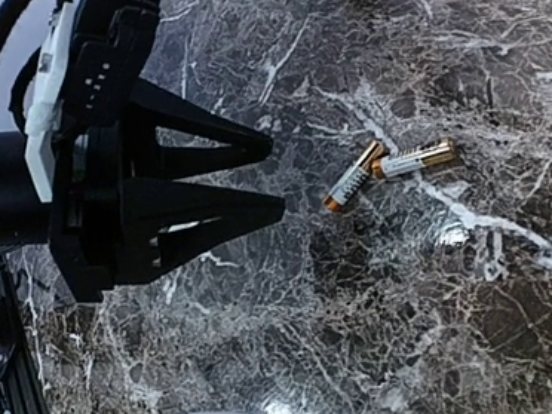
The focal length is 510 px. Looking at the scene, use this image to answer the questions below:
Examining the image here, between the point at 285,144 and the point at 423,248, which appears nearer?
the point at 423,248

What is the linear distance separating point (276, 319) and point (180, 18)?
0.36 m

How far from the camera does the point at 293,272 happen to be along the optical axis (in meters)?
0.28

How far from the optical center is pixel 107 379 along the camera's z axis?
372 mm

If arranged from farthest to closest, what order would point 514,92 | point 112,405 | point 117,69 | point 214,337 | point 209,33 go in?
point 209,33, point 112,405, point 214,337, point 514,92, point 117,69

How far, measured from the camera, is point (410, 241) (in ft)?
0.76

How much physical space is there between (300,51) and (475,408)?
0.824ft

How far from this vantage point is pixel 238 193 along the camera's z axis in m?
0.22

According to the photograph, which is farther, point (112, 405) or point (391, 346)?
point (112, 405)

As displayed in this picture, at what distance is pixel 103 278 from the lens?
8.35 inches

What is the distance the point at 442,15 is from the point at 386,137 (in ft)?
0.25

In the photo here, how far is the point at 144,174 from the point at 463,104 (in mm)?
161

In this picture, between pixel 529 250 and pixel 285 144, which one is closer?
pixel 529 250

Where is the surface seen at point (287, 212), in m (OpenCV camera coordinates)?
(0.006, 0.003, 0.296)

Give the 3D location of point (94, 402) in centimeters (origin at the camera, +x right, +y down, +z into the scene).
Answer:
(-14.5, 16.1, 37.4)

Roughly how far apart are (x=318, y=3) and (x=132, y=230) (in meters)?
0.23

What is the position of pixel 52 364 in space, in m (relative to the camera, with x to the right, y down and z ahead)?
(-0.219, 0.157, 0.455)

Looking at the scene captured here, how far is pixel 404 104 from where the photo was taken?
0.851 feet

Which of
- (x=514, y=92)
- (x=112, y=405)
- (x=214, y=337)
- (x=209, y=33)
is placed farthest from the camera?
(x=209, y=33)

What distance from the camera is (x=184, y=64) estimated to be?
46.0 cm

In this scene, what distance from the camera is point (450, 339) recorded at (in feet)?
0.66

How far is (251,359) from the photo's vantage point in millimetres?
275

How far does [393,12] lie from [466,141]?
4.14 inches
